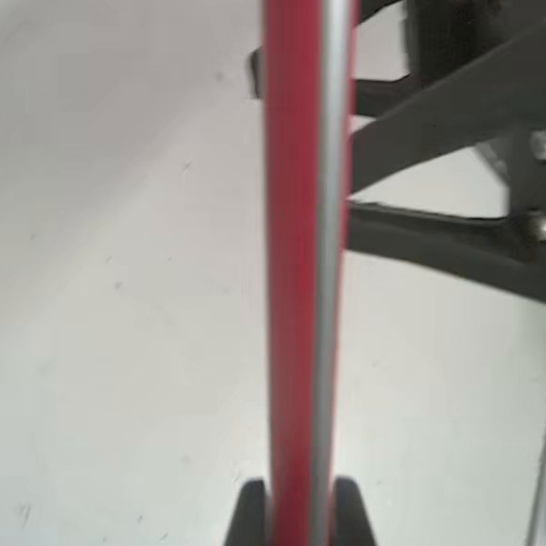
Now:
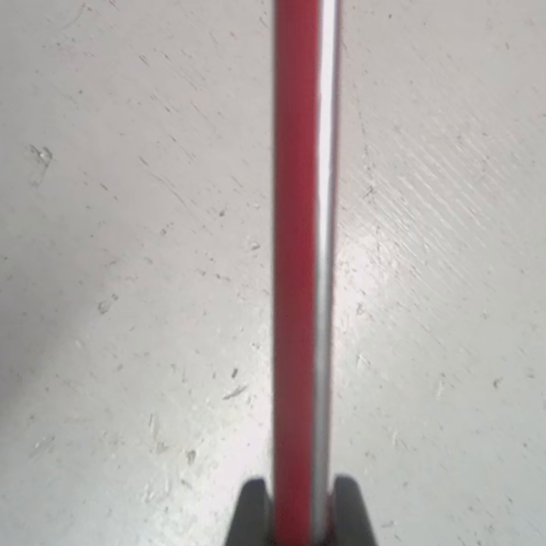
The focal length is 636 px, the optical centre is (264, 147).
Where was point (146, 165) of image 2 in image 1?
[94, 496]
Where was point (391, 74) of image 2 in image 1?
[243, 391]
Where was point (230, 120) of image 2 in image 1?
[144, 452]
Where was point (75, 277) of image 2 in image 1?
out of view
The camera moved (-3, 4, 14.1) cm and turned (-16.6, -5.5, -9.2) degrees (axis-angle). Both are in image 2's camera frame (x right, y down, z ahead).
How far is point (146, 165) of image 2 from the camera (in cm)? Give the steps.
Same point in image 1: (94, 496)
Lens distortion: small, but non-square pixels can throw off triangulation
Depth by eye ≈ 16.7 cm
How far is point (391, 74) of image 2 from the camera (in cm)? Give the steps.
Same point in image 1: (243, 391)
Lens distortion: small, but non-square pixels can throw off triangulation
Depth by eye ≈ 20.1 cm
